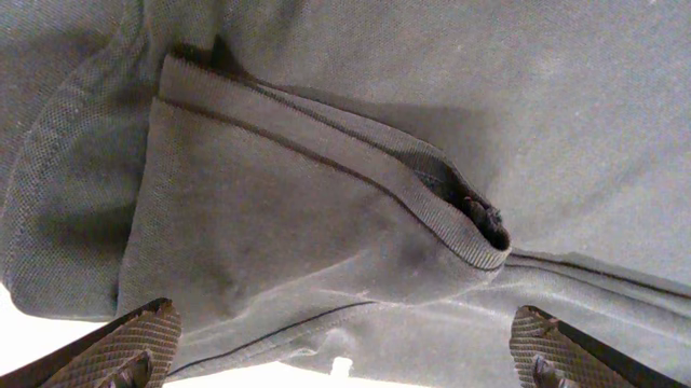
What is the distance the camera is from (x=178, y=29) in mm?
129

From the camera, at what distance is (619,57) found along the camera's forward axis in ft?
0.472

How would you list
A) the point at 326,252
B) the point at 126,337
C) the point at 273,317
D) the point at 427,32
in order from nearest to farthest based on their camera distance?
the point at 126,337, the point at 427,32, the point at 326,252, the point at 273,317

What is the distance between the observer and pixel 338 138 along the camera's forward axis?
0.148m

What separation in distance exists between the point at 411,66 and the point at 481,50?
28 mm

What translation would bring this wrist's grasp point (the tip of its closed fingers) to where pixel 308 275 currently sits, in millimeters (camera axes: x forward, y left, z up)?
(75, 18, -5)

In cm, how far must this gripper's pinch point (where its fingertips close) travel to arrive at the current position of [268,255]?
8.3

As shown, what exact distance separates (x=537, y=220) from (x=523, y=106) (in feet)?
0.208

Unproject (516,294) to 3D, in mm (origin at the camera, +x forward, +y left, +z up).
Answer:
(201, -97, -58)

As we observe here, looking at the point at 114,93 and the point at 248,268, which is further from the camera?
the point at 248,268

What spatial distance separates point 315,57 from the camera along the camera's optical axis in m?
0.137

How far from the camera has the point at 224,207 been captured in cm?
16.3

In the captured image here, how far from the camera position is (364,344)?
0.216 m

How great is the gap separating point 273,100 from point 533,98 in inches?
4.34

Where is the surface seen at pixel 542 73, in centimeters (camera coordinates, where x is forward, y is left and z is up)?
(14.5, -8.1, 5.0)

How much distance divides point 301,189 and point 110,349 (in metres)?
0.100

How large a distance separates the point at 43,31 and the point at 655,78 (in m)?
0.244

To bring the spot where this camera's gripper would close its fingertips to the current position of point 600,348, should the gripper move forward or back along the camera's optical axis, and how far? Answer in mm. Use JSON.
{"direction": "back", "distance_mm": 27}

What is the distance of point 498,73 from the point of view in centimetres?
14.4

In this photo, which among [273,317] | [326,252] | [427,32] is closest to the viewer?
[427,32]

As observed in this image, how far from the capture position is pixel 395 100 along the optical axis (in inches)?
5.77

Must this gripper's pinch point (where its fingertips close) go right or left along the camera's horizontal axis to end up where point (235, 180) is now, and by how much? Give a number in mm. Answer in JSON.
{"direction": "left", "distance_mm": 49}

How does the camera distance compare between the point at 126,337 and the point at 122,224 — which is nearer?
the point at 126,337

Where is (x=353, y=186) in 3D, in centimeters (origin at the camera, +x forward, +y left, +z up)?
(15.7, -0.3, 0.3)

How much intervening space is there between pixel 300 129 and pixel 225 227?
0.061 meters

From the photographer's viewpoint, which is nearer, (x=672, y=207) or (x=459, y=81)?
(x=459, y=81)

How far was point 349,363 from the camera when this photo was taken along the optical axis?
224 mm
